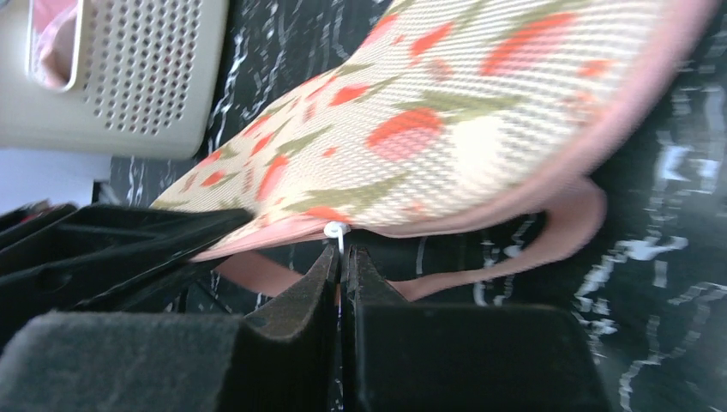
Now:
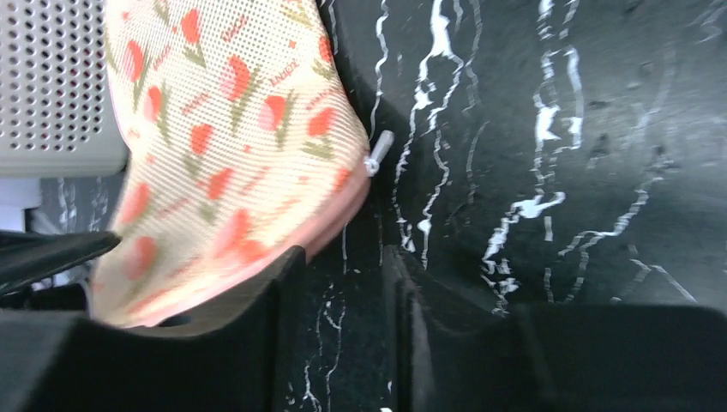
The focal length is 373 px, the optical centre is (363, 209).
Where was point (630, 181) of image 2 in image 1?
out of view
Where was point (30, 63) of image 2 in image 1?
[132, 50]
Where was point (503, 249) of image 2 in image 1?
[603, 288]
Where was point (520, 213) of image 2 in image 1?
[628, 253]
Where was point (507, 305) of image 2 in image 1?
[601, 348]
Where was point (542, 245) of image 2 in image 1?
[649, 290]
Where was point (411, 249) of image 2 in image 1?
[495, 273]
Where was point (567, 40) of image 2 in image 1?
[711, 76]
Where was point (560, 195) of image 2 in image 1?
[680, 240]
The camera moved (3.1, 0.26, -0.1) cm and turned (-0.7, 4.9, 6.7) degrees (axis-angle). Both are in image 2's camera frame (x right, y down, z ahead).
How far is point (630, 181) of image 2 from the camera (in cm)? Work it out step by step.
Same point in image 1: out of view, so can't triangulate
Depth ≈ 15.0 cm
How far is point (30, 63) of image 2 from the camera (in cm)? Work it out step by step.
Same point in image 1: (132, 50)
Lens distortion: small
With the camera's turn undone = (132, 50) rotated by (0.7, -4.9, -6.7) degrees = (65, 66)
Parallax in x = 65 − 30 = 35 px
Pixels from centre = 65 − 363 = -298 px
Depth = (focal length × move right − pixels from centre × move ahead) ÷ parallax = (373 × 3.1 − (-298) × (-0.1)) ÷ 35 = (1156.3 − 29.8) ÷ 35 = 1126.5 ÷ 35 = 32.2 cm
